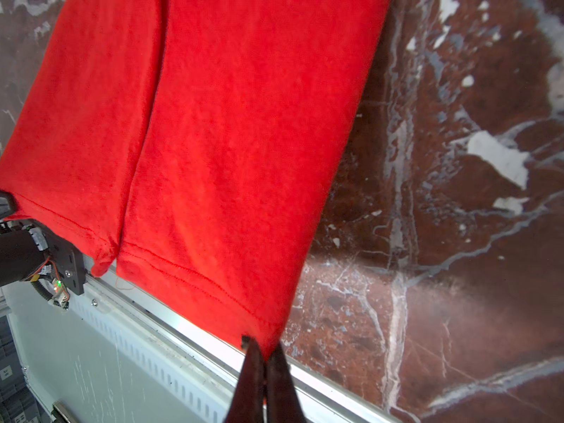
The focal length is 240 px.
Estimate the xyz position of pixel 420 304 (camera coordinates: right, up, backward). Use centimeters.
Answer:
(7.3, -4.6, -13.3)

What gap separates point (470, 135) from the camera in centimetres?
10.9

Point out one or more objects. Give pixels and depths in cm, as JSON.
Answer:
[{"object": "red t-shirt", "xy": [207, 146], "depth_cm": 13.2}]

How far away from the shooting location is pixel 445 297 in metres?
0.127

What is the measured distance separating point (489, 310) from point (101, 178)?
0.778 ft

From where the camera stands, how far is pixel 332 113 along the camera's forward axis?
0.116 meters

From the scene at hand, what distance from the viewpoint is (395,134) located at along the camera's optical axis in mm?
120

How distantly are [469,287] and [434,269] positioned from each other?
1.5 cm

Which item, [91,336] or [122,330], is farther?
[91,336]

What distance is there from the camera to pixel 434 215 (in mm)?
121

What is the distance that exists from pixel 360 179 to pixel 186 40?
4.95 inches

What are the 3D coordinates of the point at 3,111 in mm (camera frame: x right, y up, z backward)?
(-390, 132, -301)

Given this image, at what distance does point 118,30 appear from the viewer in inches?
6.00

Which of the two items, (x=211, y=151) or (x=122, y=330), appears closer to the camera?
(x=211, y=151)

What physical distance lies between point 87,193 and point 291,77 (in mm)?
157

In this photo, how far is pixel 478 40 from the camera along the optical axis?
0.102m

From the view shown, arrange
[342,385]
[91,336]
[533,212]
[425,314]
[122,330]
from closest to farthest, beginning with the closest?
1. [533,212]
2. [425,314]
3. [342,385]
4. [122,330]
5. [91,336]

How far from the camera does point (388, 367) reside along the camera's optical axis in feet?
0.485
